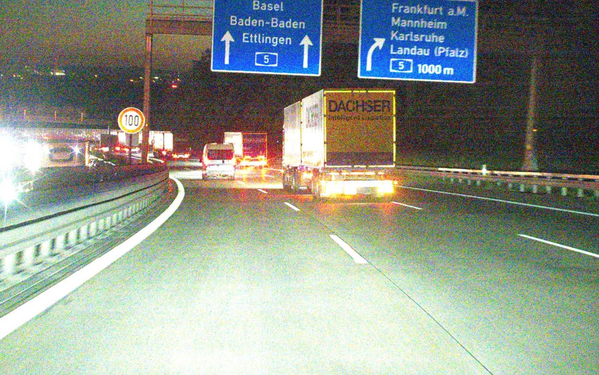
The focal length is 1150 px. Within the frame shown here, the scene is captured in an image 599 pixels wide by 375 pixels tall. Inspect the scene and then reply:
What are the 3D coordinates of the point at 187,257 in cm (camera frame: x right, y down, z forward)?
(-176, 108, 1814)

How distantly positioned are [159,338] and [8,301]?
3348mm

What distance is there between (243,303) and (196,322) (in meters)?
1.45

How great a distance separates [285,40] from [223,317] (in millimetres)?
44300

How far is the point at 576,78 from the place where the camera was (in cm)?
6630

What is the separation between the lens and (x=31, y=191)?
15.0m

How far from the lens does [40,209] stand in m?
15.0

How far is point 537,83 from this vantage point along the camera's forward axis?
227 ft

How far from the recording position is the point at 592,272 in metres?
15.7

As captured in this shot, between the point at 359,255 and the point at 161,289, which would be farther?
the point at 359,255

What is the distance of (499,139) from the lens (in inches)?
2719

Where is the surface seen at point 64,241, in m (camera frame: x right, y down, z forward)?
(-3.85, 0.88, 18.85)

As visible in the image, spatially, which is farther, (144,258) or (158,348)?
(144,258)

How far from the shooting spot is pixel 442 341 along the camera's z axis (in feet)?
32.1

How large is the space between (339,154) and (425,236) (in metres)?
16.1

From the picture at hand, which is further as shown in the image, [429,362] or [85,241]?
[85,241]

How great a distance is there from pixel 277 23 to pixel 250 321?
147ft

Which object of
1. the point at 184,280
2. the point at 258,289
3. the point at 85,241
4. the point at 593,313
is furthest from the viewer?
the point at 85,241

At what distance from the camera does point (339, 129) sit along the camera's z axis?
127 feet

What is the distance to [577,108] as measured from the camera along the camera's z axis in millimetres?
61324

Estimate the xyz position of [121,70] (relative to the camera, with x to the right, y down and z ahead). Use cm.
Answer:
(-507, -330, 3284)

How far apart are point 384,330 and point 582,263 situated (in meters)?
7.35

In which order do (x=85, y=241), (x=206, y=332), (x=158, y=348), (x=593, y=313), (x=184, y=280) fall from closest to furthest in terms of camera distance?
(x=158, y=348) → (x=206, y=332) → (x=593, y=313) → (x=184, y=280) → (x=85, y=241)
